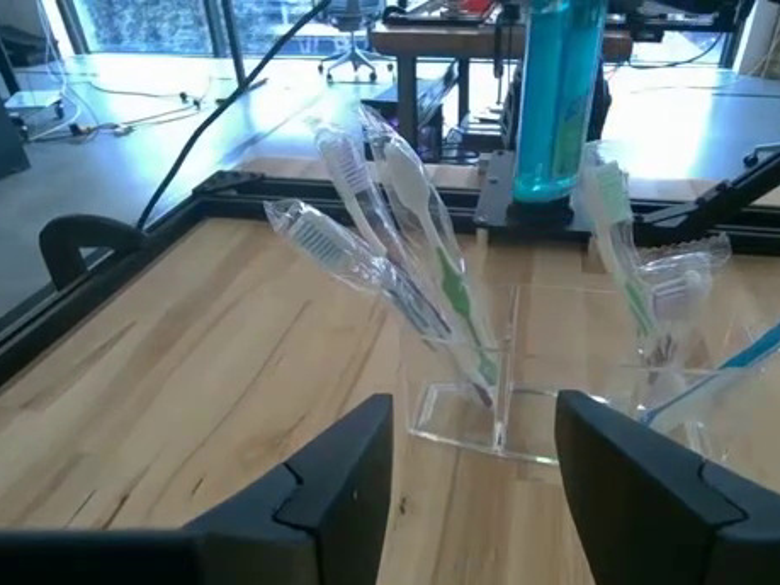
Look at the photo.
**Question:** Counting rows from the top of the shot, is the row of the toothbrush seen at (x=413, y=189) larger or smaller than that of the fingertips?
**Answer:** Smaller.

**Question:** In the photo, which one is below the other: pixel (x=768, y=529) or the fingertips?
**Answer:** Pixel (x=768, y=529).

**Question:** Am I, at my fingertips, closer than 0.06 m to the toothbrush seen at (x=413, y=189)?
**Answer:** Nope.

